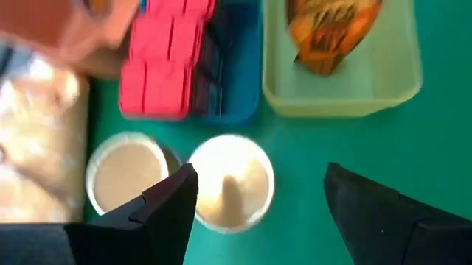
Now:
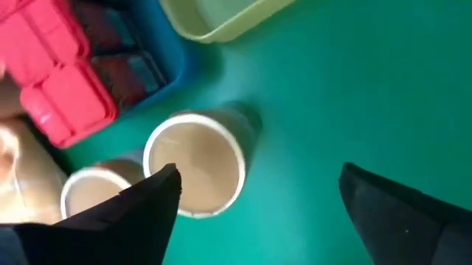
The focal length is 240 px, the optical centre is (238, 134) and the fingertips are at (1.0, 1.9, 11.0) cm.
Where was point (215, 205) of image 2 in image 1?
[230, 223]
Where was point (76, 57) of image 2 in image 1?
[187, 60]
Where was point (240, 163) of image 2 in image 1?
[269, 192]
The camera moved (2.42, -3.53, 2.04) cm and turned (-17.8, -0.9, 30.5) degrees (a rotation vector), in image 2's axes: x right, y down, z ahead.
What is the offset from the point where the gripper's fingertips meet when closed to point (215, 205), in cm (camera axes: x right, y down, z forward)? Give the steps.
In image 1: (230, 223)
Lens distortion: small
Corrected for the turn = (230, 223) rotated by (17.8, 0.9, -30.5) degrees = (259, 139)
Parallax in y = 139 - 205 = -66 px
Pixels from centre = 139 - 134 = 5 px
Depth = (focal length · move down - pixels from centre · move ahead) / parallax = (240 · (-3.53) - 5 · 2.04) / (-66) = (-847.2 - 10.2) / (-66) = -857.4 / (-66) = 13.0 cm
Right of the camera = (x - centre x) · depth / focal length = (215 - 238) · 13.0 / 240 = -1.2 cm
Down from the camera = (y - centre y) · depth / focal length = (205 - 134) · 13.0 / 240 = 3.8 cm
From the fingertips = (right, down, depth) - fingertips = (-1.2, 3.8, 13.0) - (1.0, 1.9, 11.0) = (-2.2, 1.9, 2.0) cm
Between the fingers? no
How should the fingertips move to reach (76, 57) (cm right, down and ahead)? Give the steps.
In image 1: (187, 60)
Lens distortion: small
Corrected for the turn = (187, 60) rotated by (17.8, 0.9, -30.5) degrees = (129, 14)
Parallax in x = 129 - 76 = 53 px
Pixels from centre = 129 - 238 = -109 px
Depth = (focal length · move right - pixels from centre · move ahead) / parallax = (240 · 2.42 - (-109) · 2.04) / 53 = (580.8 - (-222.36)) / 53 = 803.16 / 53 = 15.2 cm
Right of the camera ≈ -10.4 cm
Down from the camera ≈ -5.0 cm
From the fingertips = (right, down, depth) - fingertips = (-10.4, -5.0, 15.2) - (1.0, 1.9, 11.0) = (-11.4, -6.9, 4.2) cm
Between the fingers? no
